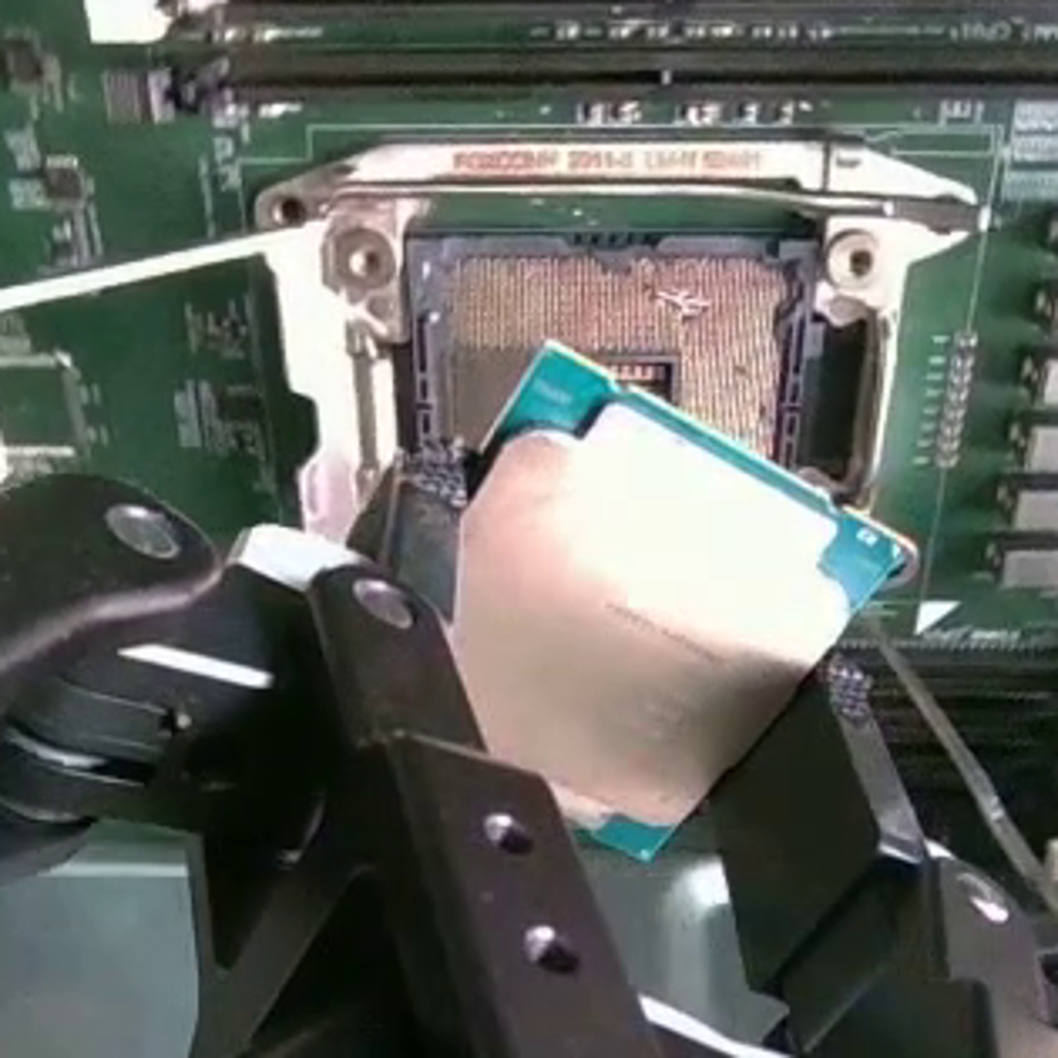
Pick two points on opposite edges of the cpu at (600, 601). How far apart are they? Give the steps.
Physical size ≈ 4.3 cm
Edges: (460, 520), (782, 707)
Size in the image = √((782 - 460)² + (707 - 520)²) = 372 px
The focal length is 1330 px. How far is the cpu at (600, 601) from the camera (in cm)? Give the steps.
Depth = focal length · physical size / size in the image = 1330 · 4.3 / 372 = 15.4 cm
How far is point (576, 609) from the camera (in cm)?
14.5
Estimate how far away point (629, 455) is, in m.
0.136
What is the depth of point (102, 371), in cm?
20.8
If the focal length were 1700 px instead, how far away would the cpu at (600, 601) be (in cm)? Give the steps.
Depth = focal length · physical size / size in the image = 1700 · 4.3 / 372 = 19.7 cm
